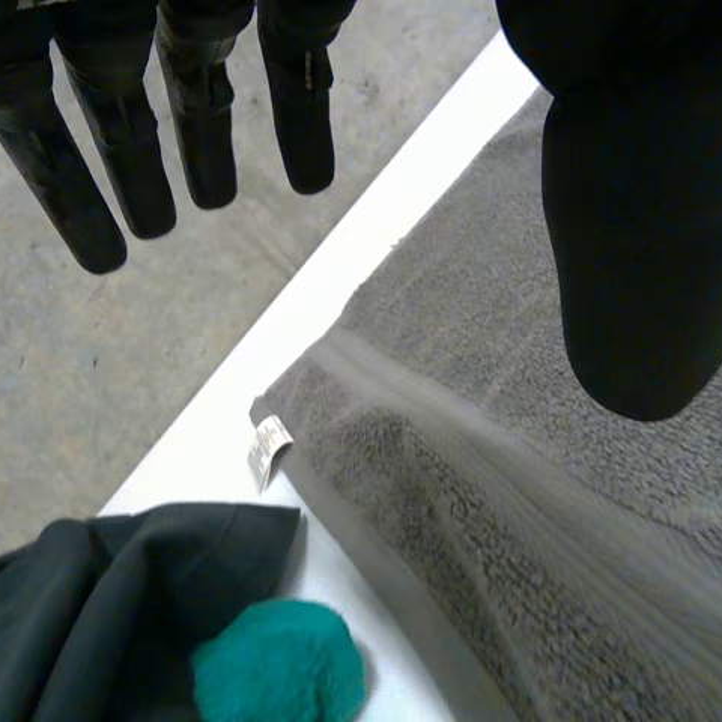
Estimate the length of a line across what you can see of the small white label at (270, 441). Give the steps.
Physical size ≈ 4.2 cm
Edges: (252, 474), (282, 421)
Apparent size = √((282 - 252)² + (474 - 421)²) = 61 px
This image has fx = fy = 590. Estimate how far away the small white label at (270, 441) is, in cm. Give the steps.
Depth = focal length · physical size / apparent size = 590 · 4.2 / 61 = 40.6 cm
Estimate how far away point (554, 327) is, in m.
0.289
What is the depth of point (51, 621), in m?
0.210
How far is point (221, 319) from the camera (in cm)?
62.9
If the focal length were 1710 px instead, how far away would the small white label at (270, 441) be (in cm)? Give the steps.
Depth = focal length · physical size / apparent size = 1710 · 4.2 / 61 = 117.7 cm
